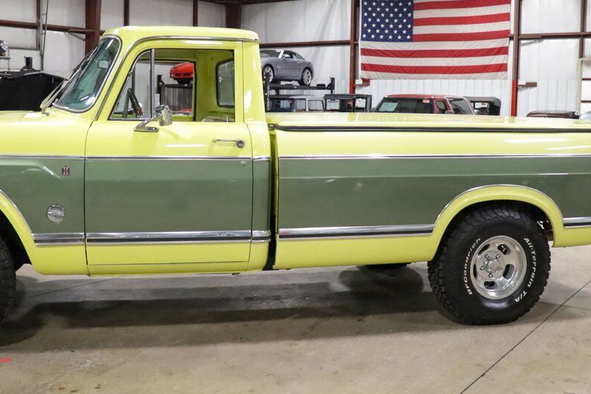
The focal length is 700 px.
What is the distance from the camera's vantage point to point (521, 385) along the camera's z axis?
426 centimetres

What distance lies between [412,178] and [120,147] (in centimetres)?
199

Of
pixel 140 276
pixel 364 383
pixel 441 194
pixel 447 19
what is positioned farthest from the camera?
pixel 447 19

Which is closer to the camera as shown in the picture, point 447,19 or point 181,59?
point 181,59

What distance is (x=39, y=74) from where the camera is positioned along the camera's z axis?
9139 millimetres

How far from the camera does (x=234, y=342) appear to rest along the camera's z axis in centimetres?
476

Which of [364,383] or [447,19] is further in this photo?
[447,19]

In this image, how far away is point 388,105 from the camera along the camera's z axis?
17.2m

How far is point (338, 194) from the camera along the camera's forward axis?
15.5ft

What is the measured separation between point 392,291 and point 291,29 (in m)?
22.1

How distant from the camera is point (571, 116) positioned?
17259mm

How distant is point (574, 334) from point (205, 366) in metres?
2.71

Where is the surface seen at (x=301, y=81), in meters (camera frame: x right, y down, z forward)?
(0.19, -3.84, 23.04)

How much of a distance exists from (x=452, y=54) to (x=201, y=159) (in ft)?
69.0

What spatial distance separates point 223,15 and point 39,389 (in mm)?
25624

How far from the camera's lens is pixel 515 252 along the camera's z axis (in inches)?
208

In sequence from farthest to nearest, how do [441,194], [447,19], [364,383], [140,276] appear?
[447,19]
[140,276]
[441,194]
[364,383]

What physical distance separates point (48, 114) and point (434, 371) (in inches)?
118

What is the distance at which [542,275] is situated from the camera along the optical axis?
528cm

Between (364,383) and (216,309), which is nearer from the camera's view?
(364,383)

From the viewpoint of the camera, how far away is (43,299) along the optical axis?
18.2ft

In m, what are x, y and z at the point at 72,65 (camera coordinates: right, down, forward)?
(-7.16, -4.23, 21.75)

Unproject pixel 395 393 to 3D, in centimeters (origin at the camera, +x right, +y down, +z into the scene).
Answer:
(56, 111, 406)
